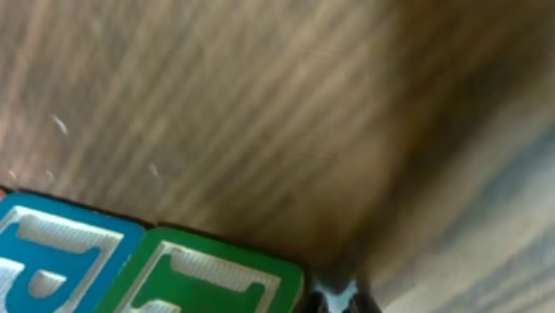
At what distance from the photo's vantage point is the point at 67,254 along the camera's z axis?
98 millimetres

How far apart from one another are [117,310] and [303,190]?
0.037 meters

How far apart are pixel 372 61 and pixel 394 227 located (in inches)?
1.18

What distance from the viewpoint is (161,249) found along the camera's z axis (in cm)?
9.7

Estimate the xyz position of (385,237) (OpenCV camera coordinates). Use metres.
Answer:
(0.018, 0.013, 0.083)

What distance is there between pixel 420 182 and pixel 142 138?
4.5 centimetres

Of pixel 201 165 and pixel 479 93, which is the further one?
pixel 201 165

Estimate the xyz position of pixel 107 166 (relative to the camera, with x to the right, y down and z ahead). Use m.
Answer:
(-0.029, 0.002, 0.094)

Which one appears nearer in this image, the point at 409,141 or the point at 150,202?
the point at 409,141

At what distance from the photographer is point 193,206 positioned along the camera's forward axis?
94mm

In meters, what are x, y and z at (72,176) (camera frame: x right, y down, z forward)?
(-0.037, 0.004, 0.100)

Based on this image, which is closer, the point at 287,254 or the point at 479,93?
the point at 479,93

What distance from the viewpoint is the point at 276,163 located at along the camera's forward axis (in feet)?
0.263

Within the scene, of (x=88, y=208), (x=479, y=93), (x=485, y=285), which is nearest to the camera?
(x=479, y=93)

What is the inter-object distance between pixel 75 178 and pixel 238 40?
4.8cm

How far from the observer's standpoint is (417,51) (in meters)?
0.060

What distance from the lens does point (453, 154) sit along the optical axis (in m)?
0.068

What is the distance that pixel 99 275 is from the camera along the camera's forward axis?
3.72 inches

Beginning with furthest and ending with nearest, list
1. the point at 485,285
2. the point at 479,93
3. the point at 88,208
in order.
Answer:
the point at 88,208 → the point at 485,285 → the point at 479,93

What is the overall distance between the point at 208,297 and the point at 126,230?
2.1 cm

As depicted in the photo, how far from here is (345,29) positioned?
6.2cm

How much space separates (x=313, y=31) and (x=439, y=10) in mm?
16

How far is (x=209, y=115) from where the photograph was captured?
0.258 feet
